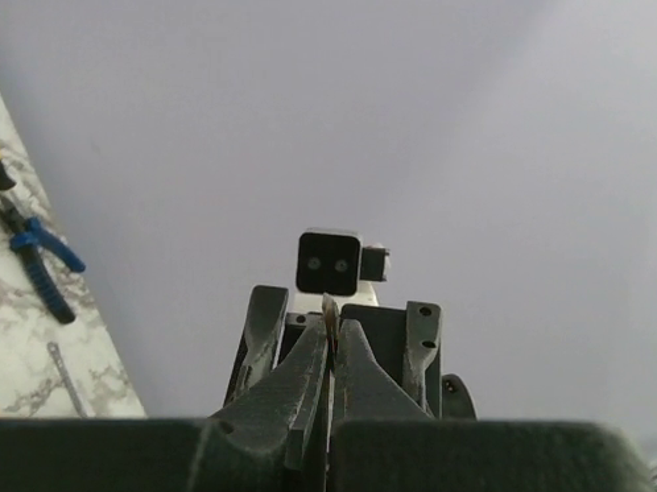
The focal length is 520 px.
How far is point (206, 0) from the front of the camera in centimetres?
73.2

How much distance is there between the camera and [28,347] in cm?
51.9

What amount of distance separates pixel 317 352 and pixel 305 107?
0.665m

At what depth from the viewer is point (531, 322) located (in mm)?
766

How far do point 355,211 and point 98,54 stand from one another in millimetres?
411

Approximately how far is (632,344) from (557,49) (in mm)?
471

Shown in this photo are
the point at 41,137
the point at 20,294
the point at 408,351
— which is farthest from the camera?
the point at 41,137

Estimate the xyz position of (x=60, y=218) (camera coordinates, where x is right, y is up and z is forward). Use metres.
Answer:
(-0.363, 0.037, 0.722)

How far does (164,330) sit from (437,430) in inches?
29.23

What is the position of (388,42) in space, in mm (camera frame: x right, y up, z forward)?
(87, 291, 745)

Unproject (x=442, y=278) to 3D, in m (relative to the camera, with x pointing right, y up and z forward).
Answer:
(0.169, -0.049, 0.756)

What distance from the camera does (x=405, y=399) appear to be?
86 millimetres

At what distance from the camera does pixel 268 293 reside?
311 millimetres

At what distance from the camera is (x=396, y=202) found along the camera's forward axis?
0.749 m

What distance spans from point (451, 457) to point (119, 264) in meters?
0.754

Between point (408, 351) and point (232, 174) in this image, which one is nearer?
point (408, 351)

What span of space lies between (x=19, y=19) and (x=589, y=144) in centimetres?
82.6

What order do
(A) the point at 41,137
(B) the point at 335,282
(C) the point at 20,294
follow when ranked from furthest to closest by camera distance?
(A) the point at 41,137
(C) the point at 20,294
(B) the point at 335,282

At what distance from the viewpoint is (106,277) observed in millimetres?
724

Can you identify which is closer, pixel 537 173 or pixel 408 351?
pixel 408 351

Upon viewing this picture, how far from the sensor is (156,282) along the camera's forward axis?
2.390 feet

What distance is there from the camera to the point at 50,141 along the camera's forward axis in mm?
723

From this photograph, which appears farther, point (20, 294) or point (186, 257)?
point (186, 257)
